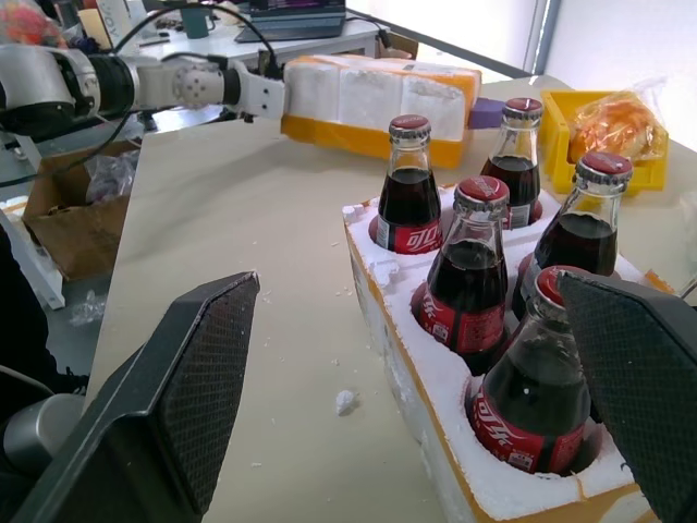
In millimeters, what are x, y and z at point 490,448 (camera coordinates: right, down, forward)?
(71, 90, 206)

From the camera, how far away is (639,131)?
1.704ft

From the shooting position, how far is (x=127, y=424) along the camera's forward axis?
2.21 inches

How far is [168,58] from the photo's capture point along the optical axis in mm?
506

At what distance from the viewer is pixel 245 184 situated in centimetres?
59.7

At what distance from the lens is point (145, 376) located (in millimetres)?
62

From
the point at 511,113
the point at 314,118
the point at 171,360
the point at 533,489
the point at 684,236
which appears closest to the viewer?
the point at 171,360

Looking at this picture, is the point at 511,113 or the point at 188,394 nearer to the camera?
the point at 188,394

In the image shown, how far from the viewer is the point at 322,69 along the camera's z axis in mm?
560

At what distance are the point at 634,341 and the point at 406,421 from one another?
0.261 metres

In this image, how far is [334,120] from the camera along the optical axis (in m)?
0.582

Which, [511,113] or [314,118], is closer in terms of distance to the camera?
[511,113]

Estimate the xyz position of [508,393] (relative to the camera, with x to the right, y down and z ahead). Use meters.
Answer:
(0.074, 0.059, 0.192)

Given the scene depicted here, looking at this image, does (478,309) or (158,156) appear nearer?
(478,309)

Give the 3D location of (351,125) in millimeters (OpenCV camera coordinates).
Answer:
(11, -183, 578)

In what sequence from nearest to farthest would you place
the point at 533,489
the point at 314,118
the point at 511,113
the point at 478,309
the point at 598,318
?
the point at 598,318 < the point at 533,489 < the point at 478,309 < the point at 511,113 < the point at 314,118

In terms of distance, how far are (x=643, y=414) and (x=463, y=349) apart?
19.8 cm

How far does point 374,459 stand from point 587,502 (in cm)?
14.6

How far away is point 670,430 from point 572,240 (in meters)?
0.209

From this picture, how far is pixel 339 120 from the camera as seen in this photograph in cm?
58.0

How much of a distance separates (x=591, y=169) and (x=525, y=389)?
129mm

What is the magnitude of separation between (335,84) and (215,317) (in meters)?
0.543

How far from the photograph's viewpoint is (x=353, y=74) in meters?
0.549
